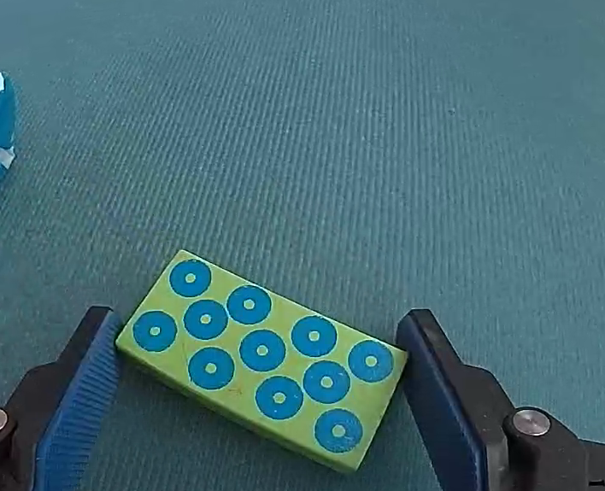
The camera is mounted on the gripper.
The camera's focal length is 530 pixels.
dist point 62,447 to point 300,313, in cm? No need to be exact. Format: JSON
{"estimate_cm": 6}

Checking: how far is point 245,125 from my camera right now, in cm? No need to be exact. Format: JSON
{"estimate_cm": 17}

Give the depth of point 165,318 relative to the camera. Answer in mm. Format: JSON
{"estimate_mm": 114}

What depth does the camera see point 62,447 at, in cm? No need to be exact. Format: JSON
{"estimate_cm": 8}

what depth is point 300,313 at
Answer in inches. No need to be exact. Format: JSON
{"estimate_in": 5}

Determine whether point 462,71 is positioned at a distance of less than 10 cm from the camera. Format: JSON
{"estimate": false}

